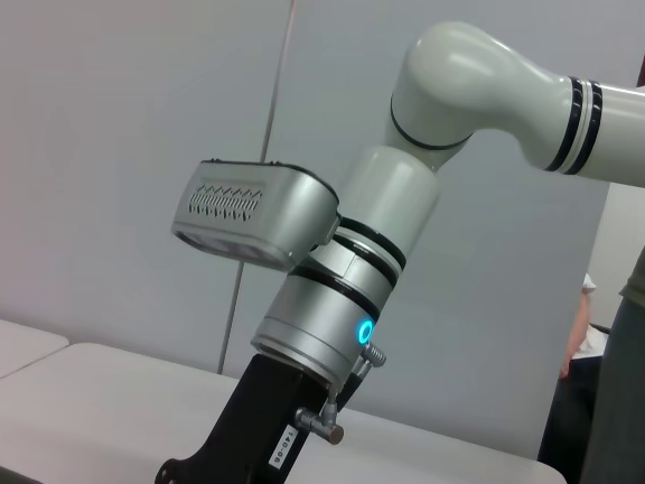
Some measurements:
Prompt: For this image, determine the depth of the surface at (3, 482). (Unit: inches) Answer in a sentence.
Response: From the look of it, the surface at (3, 482) is 19.2 inches from the camera.

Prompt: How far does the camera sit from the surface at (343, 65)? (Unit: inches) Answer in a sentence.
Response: The range from the camera to the surface at (343, 65) is 30.2 inches.

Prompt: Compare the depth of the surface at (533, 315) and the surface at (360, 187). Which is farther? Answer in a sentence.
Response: Between the surface at (533, 315) and the surface at (360, 187), the more distant from the lens is the surface at (533, 315).

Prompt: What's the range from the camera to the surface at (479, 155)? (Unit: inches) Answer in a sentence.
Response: The range from the camera to the surface at (479, 155) is 30.0 inches.

